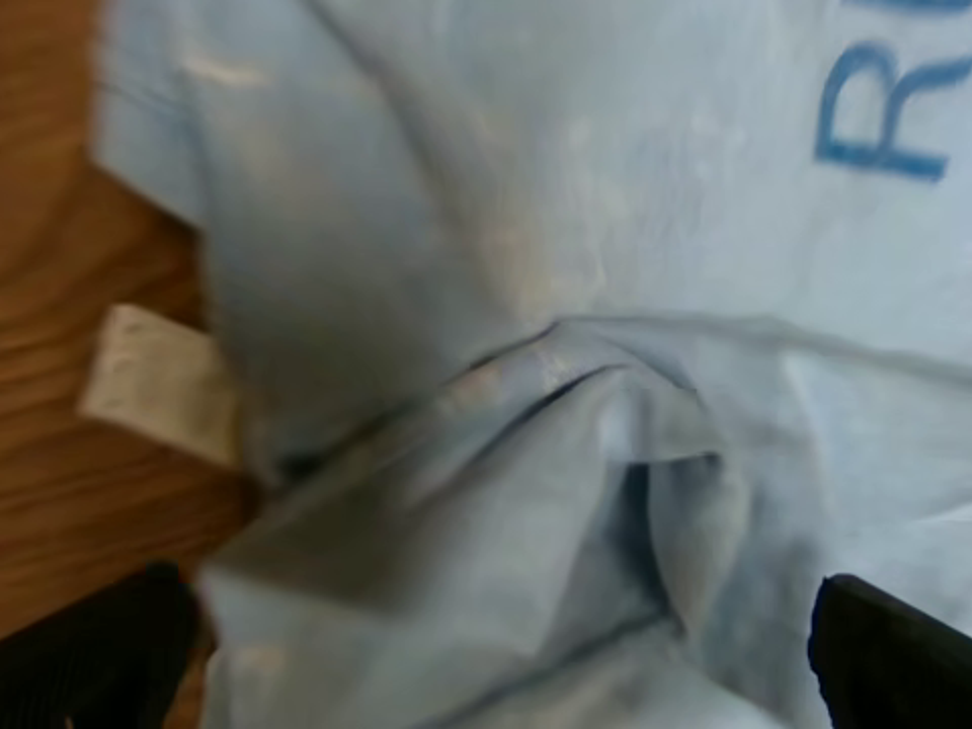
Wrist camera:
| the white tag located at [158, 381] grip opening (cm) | 3 |
